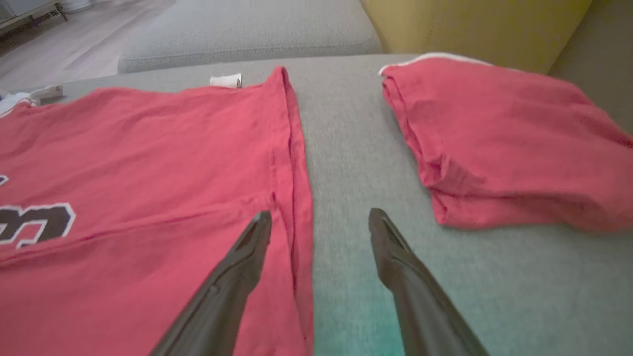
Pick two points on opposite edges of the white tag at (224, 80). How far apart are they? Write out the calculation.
Physical size ≈ 3.4 cm
Opposite edges: (209, 80), (241, 80)
Apparent size = 241 − 209 = 32 px
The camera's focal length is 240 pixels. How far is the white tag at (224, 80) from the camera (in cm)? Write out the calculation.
Distance = focal length × physical size / apparent size = 240 × 3.4 / 32 = 25.5 cm
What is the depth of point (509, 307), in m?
0.119
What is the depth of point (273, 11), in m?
0.495
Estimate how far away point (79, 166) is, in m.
0.175
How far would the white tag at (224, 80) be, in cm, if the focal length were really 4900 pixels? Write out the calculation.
Distance = focal length × physical size / apparent size = 4900 × 3.4 / 32 = 520.6 cm
